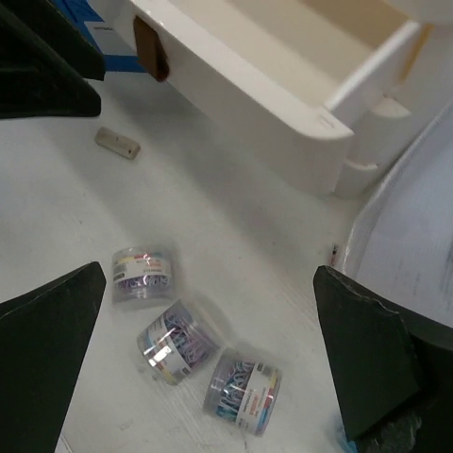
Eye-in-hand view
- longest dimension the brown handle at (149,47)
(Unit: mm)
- approximately 35 mm
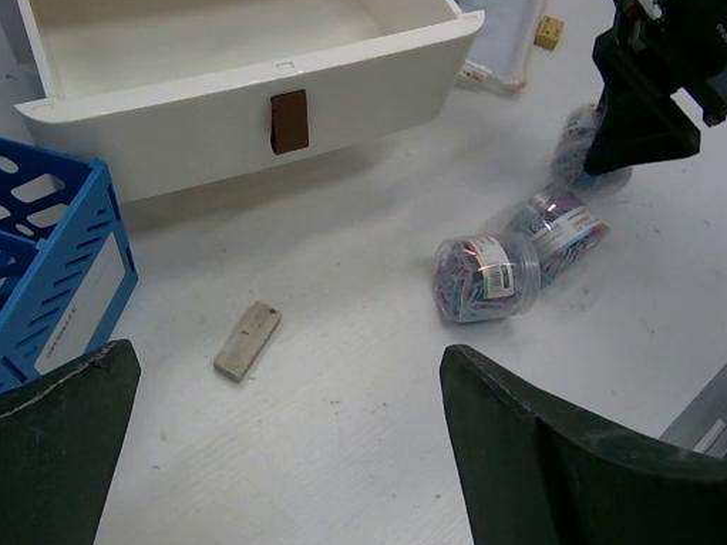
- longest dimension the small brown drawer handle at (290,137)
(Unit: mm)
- approximately 34 mm
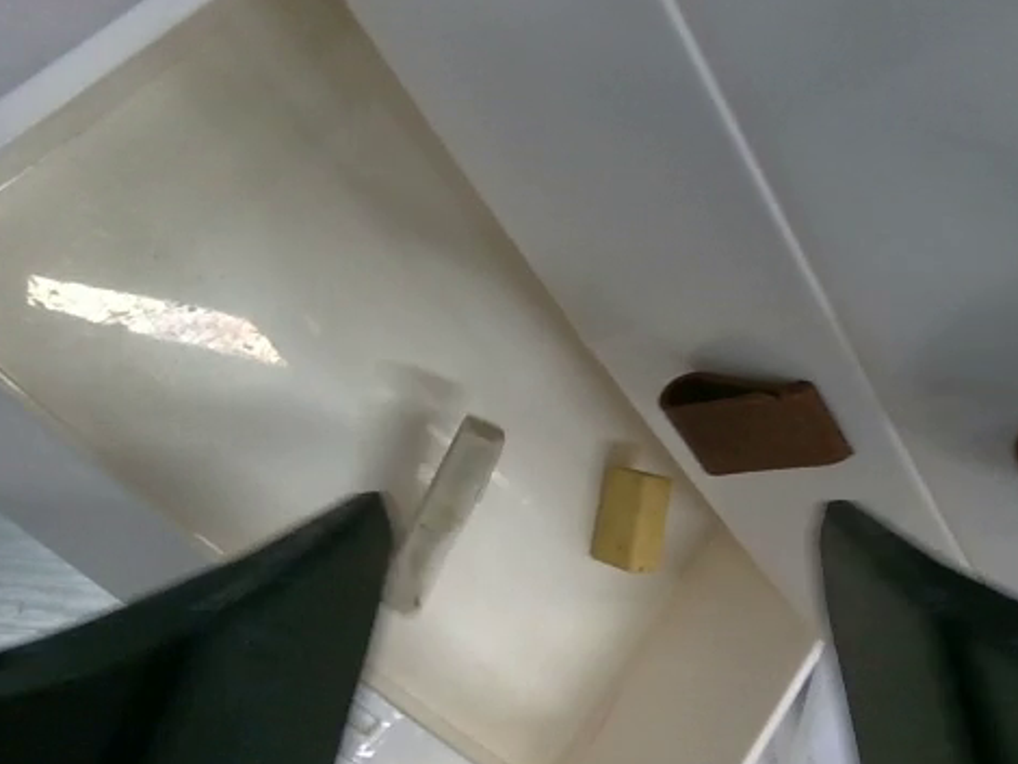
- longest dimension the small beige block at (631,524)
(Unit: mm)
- approximately 32 mm
